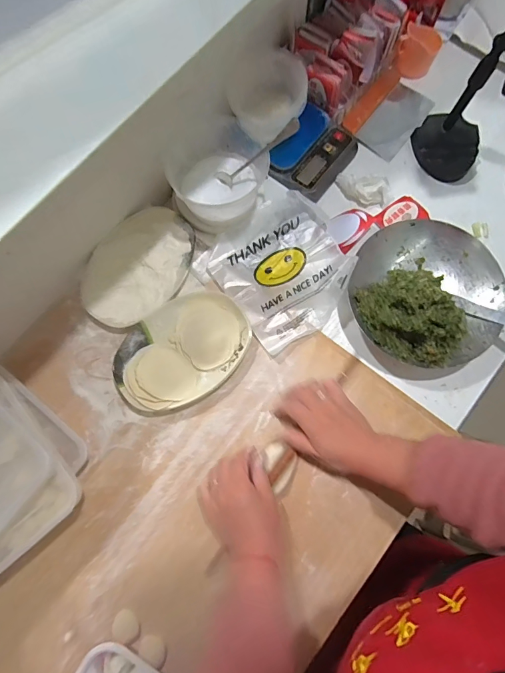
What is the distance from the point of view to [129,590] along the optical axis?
0.486m

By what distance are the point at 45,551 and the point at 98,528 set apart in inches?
2.85

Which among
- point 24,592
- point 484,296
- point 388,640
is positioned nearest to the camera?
point 388,640

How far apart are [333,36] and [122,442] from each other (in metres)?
0.716

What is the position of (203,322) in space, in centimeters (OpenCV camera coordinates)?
(-7.0, -1.9, 53.7)

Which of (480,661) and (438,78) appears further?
(438,78)

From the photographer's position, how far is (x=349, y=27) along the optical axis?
620mm

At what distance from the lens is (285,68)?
0.575 metres

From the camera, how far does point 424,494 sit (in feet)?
1.271

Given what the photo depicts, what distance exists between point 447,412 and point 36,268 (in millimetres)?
607

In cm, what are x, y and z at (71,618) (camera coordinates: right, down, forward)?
(-22.9, 35.7, 47.9)

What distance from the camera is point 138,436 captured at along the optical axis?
1.742ft

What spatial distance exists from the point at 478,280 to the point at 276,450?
39.0 cm

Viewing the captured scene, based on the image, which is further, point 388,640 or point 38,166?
point 38,166

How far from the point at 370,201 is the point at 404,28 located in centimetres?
29.8

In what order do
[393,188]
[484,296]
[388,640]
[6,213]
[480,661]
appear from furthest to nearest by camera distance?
[393,188] → [484,296] → [6,213] → [388,640] → [480,661]

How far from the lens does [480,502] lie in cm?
34.9

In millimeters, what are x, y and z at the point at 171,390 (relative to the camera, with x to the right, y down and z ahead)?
(-112, 74, 522)

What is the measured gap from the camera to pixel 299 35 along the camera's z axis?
0.615 m

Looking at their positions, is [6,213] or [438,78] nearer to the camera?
[6,213]

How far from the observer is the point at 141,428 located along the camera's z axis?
1.750 feet

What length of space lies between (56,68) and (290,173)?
35.5cm

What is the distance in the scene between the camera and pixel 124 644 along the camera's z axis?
46.2cm
